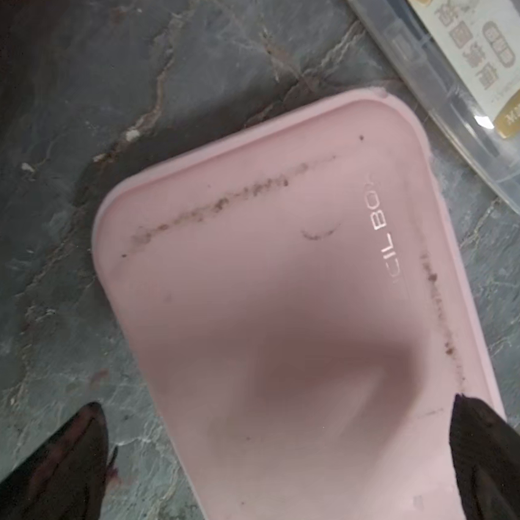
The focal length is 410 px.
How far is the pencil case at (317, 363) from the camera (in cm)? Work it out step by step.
Actual size ≈ 9.4 cm
Opposite edges: (155, 409), (478, 318)
Size in the image = √((478 - 155)² + (409 - 318)²) = 336 px
Depth = focal length × actual size / size in the image = 410 × 9.4 / 336 = 11.5 cm
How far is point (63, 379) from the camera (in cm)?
13.2
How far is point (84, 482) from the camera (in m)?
0.082
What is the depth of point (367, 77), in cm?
12.6
